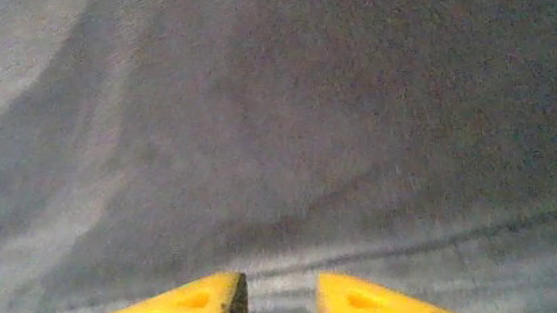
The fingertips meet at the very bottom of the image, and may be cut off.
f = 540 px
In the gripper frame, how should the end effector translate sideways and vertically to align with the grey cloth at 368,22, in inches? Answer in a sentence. You'd move 0.8 inches right and 1.3 inches up.
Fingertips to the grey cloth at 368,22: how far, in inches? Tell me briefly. About 2.5 inches.
